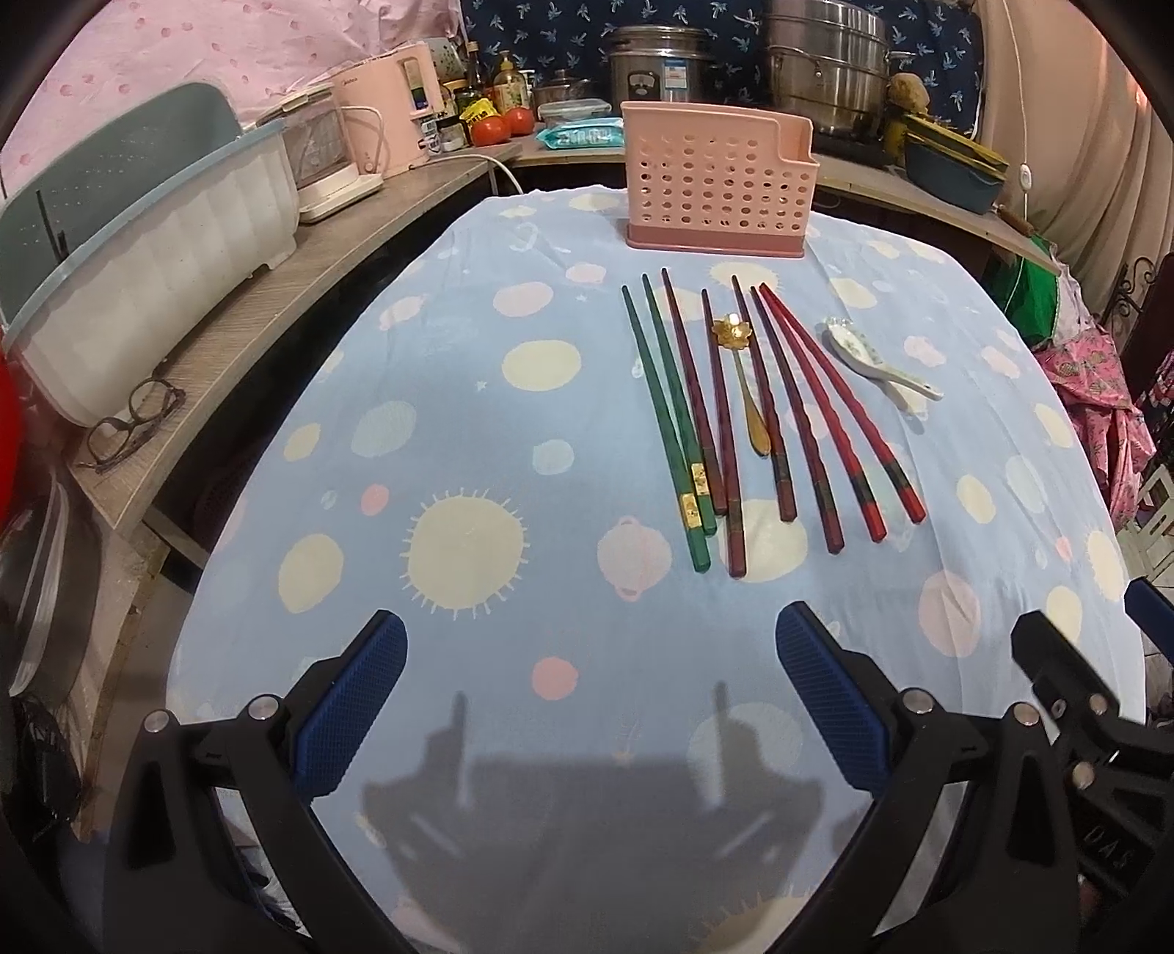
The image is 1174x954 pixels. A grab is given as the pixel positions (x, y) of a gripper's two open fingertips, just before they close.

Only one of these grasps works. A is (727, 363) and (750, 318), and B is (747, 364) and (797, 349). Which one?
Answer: A

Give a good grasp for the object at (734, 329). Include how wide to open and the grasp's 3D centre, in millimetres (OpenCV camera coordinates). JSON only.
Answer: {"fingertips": [[704, 340], [758, 328]], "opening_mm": 46, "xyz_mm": [103, -101, 299]}

